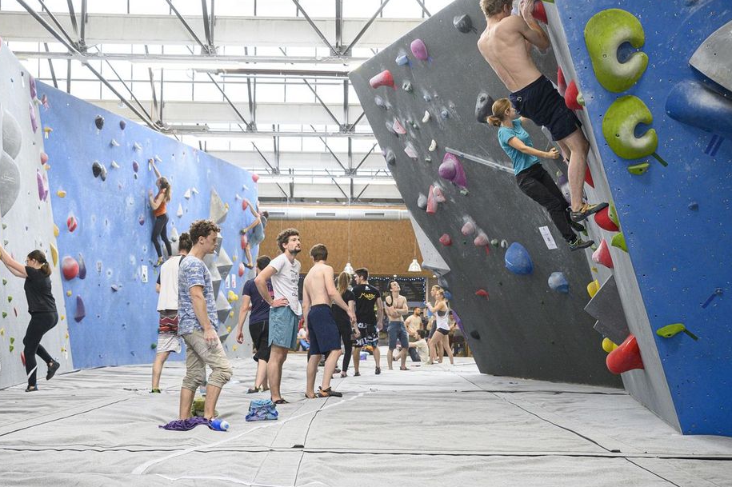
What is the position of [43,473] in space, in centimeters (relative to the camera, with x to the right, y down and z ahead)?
(-131, 93, 327)

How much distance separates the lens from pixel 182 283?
485cm

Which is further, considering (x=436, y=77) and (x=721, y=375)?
(x=436, y=77)

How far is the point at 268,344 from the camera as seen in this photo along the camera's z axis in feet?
22.8

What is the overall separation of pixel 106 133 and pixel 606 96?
8.01 m

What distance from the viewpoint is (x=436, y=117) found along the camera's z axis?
741 cm

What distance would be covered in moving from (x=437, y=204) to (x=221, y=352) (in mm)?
4169

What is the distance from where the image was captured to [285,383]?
8.74 metres

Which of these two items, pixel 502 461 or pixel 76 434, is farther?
pixel 76 434

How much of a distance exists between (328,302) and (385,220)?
16026 mm

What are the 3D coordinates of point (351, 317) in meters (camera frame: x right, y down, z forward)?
(-0.16, 0.82, 8.84)

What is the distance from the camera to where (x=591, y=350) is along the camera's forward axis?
7.57 meters

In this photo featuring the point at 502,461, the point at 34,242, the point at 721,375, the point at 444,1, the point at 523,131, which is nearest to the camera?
the point at 502,461

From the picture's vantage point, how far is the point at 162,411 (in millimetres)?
5591

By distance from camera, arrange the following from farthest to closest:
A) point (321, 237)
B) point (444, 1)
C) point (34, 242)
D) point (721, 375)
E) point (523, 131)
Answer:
1. point (321, 237)
2. point (444, 1)
3. point (34, 242)
4. point (523, 131)
5. point (721, 375)

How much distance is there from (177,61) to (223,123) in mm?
6854

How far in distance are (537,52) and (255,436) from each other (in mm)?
3147

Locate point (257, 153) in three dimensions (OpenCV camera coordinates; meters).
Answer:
(-2.72, -2.26, 20.21)

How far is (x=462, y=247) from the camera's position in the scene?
8697 millimetres

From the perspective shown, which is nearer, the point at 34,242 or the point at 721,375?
the point at 721,375

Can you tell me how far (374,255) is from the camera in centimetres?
2267

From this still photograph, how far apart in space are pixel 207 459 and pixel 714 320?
264 cm

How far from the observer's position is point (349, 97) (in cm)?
1717
